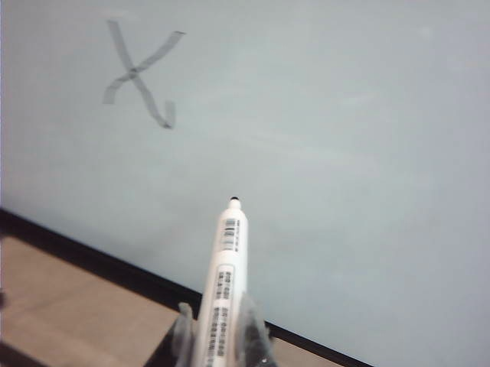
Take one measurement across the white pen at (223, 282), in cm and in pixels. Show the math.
Actual size ≈ 1.3 cm
Endpoints: (207, 280), (246, 286)
Size in pixels = sqrt((246 - 207)^2 + (286 - 280)^2) = 39 px
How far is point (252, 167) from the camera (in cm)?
33.6
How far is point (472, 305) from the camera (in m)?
0.305
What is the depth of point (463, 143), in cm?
26.4
